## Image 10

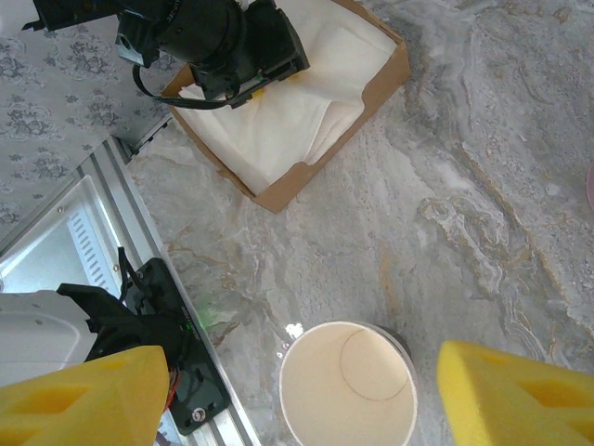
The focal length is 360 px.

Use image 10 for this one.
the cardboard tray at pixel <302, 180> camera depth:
381 mm.
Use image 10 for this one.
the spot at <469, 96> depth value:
352 mm.
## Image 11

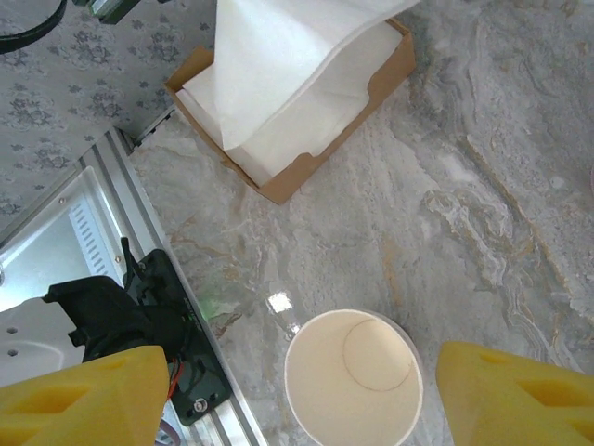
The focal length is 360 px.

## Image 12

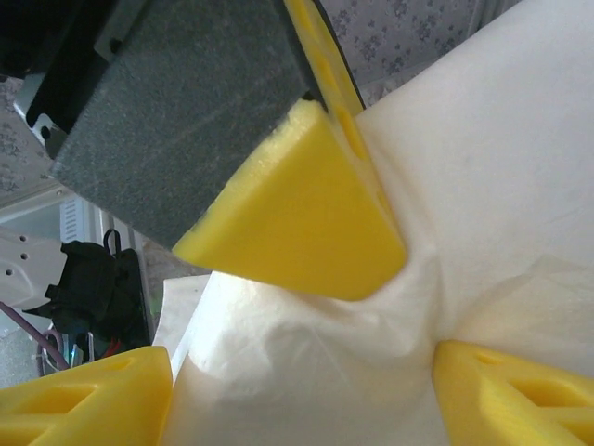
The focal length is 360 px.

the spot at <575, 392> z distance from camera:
66 mm.
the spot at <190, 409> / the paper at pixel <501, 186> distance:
84 mm.
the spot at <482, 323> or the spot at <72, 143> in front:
The spot at <72, 143>.
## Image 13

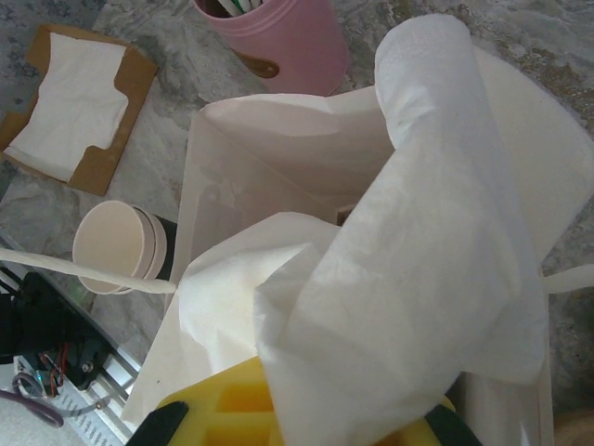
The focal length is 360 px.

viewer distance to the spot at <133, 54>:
485 mm.
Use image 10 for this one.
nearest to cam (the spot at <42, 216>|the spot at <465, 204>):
The spot at <465, 204>.
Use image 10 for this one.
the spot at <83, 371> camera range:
76 mm.
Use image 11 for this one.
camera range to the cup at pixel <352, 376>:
324 mm.
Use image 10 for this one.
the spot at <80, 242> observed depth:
519 mm.
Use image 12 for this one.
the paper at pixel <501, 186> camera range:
76 mm.
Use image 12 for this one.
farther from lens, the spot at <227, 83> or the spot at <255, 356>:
The spot at <255, 356>.
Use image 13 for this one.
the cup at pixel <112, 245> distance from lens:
356 mm.
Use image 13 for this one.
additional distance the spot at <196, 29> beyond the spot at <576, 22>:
172 mm.
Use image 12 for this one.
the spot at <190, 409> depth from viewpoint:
82 mm.
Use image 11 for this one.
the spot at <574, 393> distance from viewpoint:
67 mm.
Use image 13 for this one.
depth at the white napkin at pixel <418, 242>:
58 mm.
